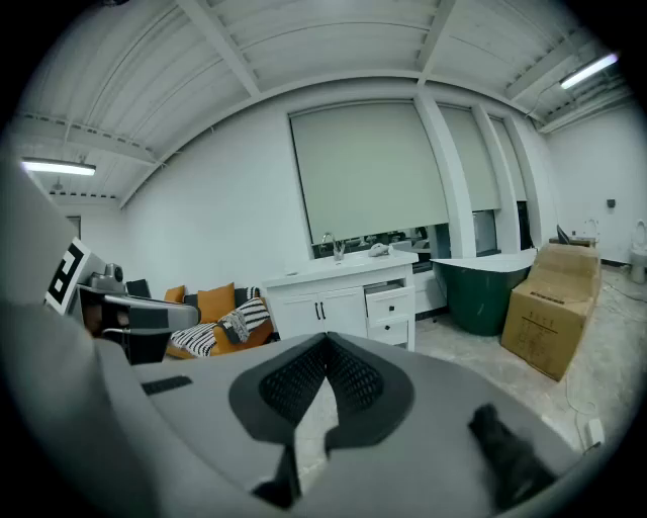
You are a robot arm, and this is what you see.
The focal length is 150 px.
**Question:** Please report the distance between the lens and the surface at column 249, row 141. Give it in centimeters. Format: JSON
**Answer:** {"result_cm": 139.5}

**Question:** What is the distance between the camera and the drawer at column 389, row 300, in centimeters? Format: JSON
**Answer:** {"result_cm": 83.0}

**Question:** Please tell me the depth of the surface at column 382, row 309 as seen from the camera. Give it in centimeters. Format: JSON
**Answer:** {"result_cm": 84.0}

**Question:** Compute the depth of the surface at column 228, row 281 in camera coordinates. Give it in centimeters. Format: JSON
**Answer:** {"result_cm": 158.3}

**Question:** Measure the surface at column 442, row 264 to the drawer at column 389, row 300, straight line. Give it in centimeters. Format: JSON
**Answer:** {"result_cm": 59.4}

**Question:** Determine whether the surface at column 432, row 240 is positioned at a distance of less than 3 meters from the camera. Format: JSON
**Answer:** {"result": true}

